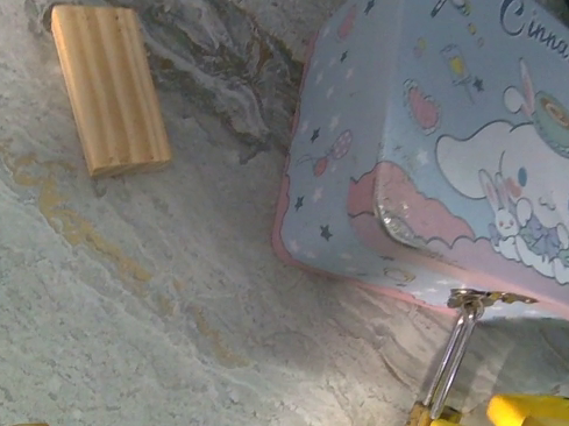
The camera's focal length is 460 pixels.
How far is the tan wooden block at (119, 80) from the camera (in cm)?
16.8
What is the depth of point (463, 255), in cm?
15.8
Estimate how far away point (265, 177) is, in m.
0.210
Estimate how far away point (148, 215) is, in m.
0.182
